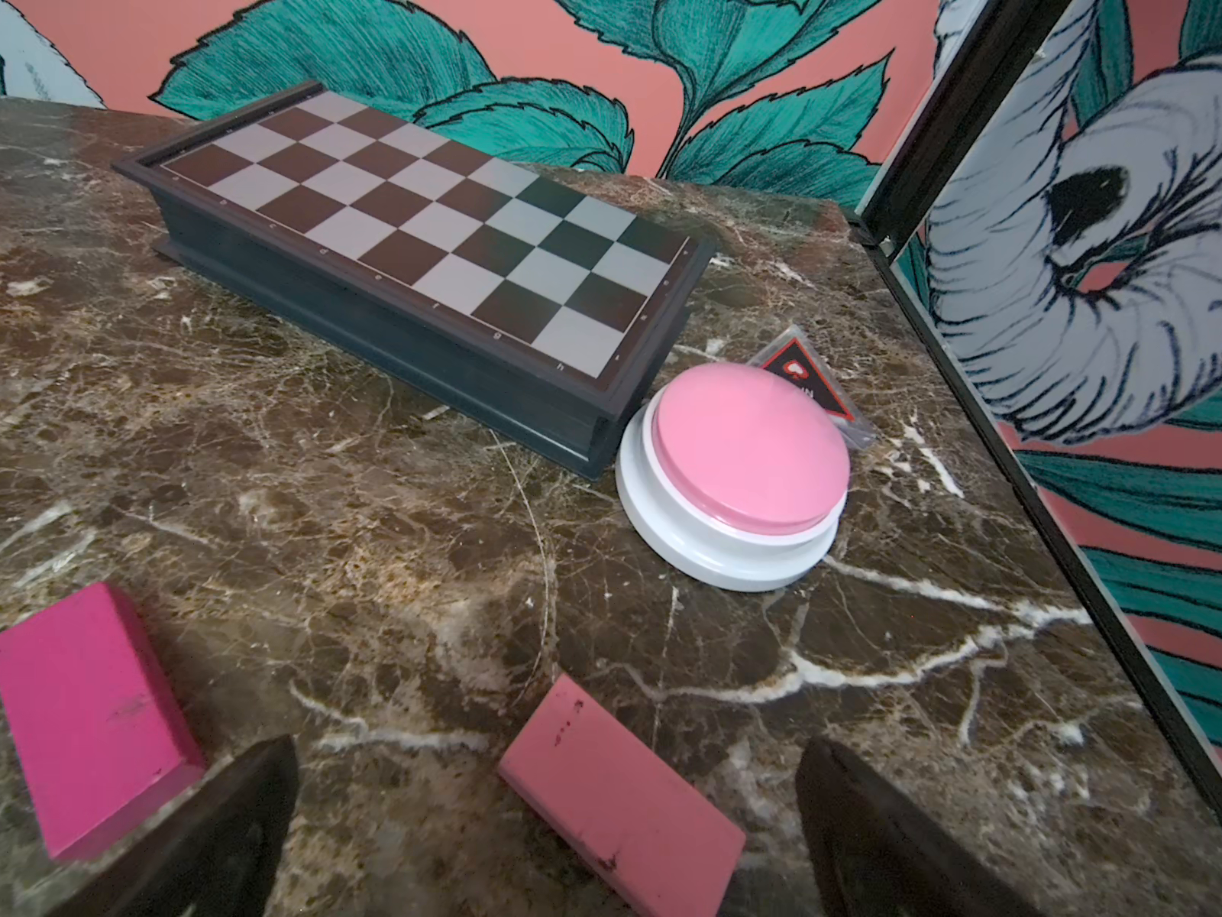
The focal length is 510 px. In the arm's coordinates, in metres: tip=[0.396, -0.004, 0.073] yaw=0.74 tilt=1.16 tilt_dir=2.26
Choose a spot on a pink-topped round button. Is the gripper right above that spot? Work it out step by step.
Pink-topped round button: at (745, 441)
Spot straight below the gripper: (523, 813)
Gap right in the image ≈ 0.072 m
Gap up in the image ≈ 0.102 m
Image right, in the arm's axes = (cos(yaw), sin(yaw)) = (cos(0.74), sin(0.74)) = (0.738, 0.674)
Image up, in the arm's axes = (-sin(yaw), cos(yaw)) = (-0.674, 0.738)
Move = gap right * image right + gap up * image up = 0.072 * (0.738, 0.674) + 0.102 * (-0.674, 0.738) = (-0.016, 0.124) m
New position = tip + move = (0.396, -0.004) + (-0.016, 0.124) = (0.380, 0.120) m
Distance to move = sqrt((-0.016)^2 + 0.124^2) = 0.125 m
Lined up (within 0.02 m)? 0.125 >= 0.02, so no
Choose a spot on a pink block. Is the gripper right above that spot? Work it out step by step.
Pink block: at (103, 740)
Spot straight below the gripper: (523, 813)
Gap right in the image ≈ -0.107 m
Gap up in the image ≈ 0.011 m
Image right, in the arm's axes = (cos(yaw), sin(yaw)) = (cos(0.74), sin(0.74)) = (0.738, 0.674)
Image up, in the arm's axes = (-sin(yaw), cos(yaw)) = (-0.674, 0.738)
Move = gap right * image right + gap up * image up = -0.107 * (0.738, 0.674) + 0.011 * (-0.674, 0.738) = (-0.086, -0.064) m
New position = tip + move = (0.396, -0.004) + (-0.086, -0.064) = (0.310, -0.068) m
Distance to move = sqrt((-0.086)^2 + (-0.064)^2) = 0.107 m
Lined up (within 0.02 m)? 0.107 >= 0.02, so no
